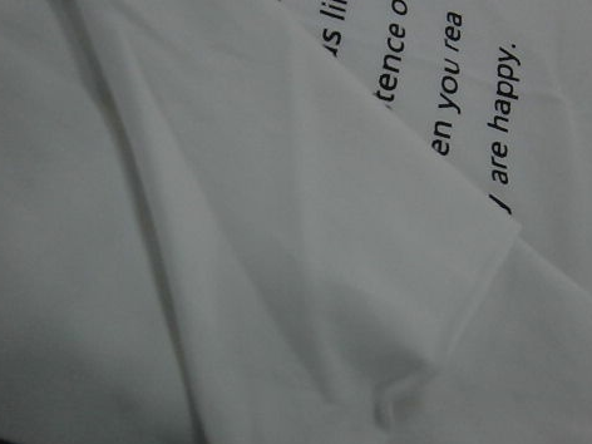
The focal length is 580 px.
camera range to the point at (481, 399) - 18.3 centimeters
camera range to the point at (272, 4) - 20.0 centimeters
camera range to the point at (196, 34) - 19.1 centimeters
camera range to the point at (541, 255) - 20.1 centimeters
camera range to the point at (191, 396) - 16.5 centimeters
